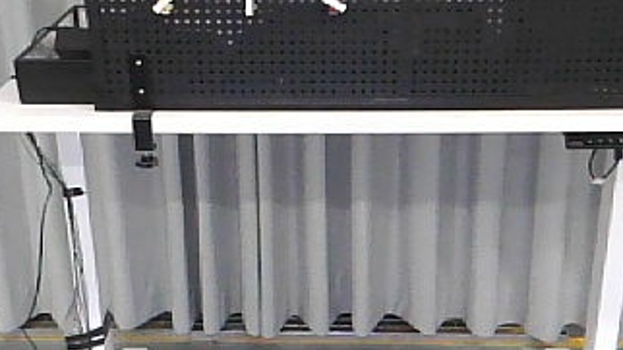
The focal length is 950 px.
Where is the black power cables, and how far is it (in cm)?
(82, 323), 190.9 cm
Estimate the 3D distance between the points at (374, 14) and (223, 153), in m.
0.939
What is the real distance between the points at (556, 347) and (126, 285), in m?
1.093
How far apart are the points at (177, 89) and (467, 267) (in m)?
1.121
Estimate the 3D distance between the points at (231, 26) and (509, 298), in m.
1.252
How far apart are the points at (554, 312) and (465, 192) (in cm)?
37.1
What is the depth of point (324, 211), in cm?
230.3
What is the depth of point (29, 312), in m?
2.428
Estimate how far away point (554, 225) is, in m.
2.263
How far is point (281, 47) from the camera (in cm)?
144.1
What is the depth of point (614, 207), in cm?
182.9
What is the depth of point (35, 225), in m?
2.420
